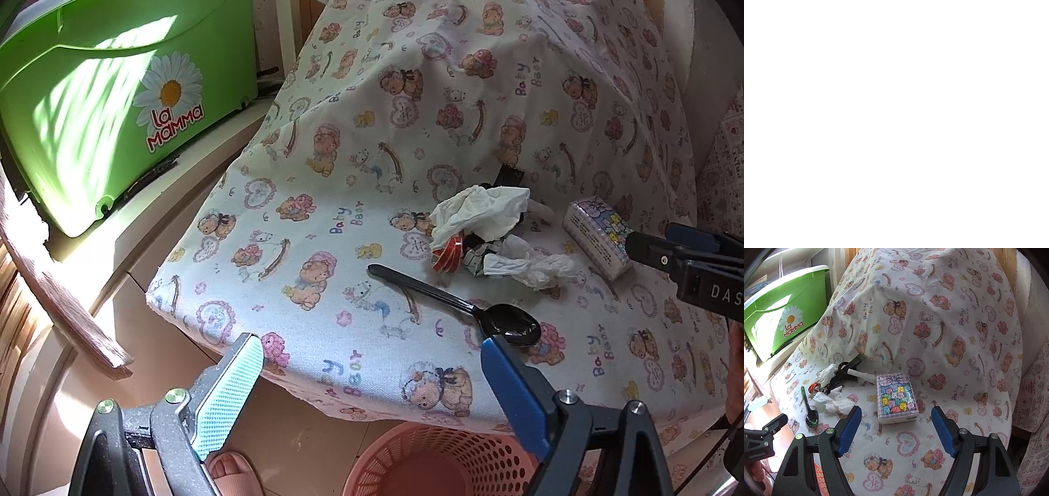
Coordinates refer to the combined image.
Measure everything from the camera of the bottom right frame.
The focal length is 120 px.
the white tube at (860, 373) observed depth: 19.9 cm.
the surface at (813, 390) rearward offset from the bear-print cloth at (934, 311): 3.9 cm.
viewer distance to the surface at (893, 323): 16.5 cm.
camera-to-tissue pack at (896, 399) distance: 15.5 cm.
